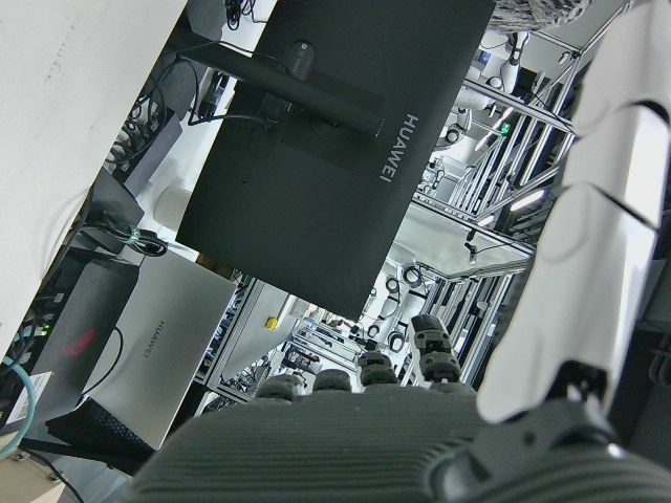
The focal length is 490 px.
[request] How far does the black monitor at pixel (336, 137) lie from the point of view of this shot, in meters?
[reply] 0.733 m
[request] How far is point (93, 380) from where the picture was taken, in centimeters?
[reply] 89.7 cm
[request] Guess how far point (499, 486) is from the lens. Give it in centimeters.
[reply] 7.2 cm
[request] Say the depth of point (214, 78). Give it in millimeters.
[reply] 870 mm
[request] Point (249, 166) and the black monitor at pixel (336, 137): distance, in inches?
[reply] 5.5 in
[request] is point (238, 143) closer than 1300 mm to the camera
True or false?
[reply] true
